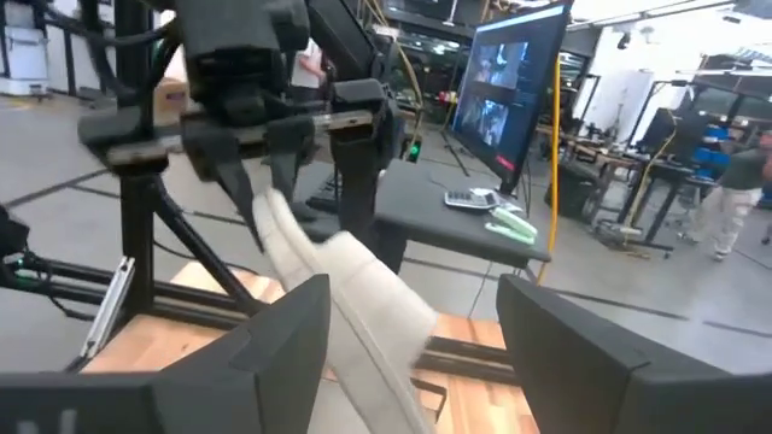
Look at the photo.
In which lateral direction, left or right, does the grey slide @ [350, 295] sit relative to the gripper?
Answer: Left for the grey slide @ [350, 295].
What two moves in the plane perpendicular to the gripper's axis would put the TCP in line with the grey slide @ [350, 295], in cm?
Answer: Move the gripper 2.8 cm to the left and 5.0 cm down.
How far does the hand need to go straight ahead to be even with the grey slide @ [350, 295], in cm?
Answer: 7.7 cm in the pointing direction.
